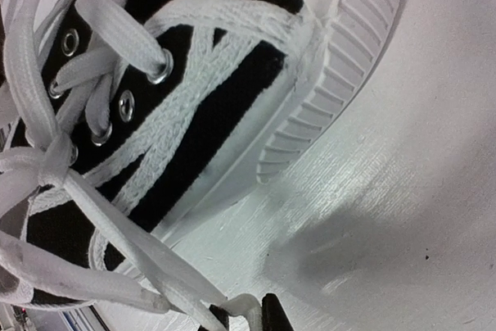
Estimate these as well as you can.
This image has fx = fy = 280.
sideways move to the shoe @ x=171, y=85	Left 0.019m
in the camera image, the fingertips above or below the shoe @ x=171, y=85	Below
